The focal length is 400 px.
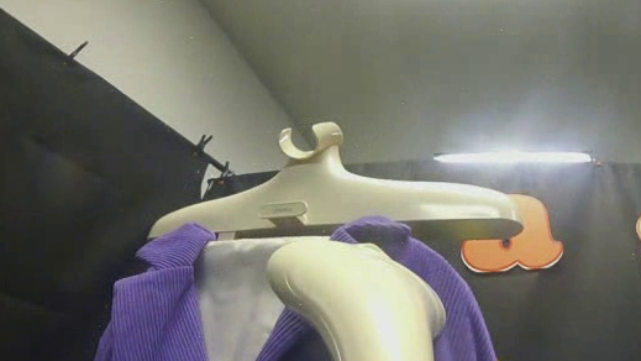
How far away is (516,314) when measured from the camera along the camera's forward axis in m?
0.685

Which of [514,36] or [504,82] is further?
[504,82]

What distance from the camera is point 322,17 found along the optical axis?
218.4 centimetres

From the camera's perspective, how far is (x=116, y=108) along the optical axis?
41.12 inches

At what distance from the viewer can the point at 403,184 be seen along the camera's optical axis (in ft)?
1.137

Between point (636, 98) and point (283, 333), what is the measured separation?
108.43 inches

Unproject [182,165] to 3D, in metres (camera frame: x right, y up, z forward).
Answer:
(-0.436, 0.079, 1.246)

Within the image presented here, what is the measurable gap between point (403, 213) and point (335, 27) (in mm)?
2203

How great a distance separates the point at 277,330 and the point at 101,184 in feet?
2.879

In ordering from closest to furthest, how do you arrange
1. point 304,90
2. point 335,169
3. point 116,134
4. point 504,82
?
1. point 335,169
2. point 116,134
3. point 504,82
4. point 304,90

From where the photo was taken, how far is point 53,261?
0.724 meters

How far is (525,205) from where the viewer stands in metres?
0.885

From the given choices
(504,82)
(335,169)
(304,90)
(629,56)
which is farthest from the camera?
(304,90)

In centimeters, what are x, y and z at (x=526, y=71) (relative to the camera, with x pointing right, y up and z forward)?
(116.5, 84.8, 217.5)

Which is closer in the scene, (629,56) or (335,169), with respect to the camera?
(335,169)

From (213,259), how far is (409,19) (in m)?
2.162

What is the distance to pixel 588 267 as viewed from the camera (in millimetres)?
701

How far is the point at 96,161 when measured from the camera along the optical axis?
93.3 centimetres

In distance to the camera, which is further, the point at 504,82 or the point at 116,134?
the point at 504,82

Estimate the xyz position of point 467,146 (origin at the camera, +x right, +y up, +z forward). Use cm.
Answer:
(108.3, 33.8, 295.1)

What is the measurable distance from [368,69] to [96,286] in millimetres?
2168

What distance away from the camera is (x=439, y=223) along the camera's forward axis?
30.6 cm

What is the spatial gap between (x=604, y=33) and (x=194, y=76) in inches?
84.99
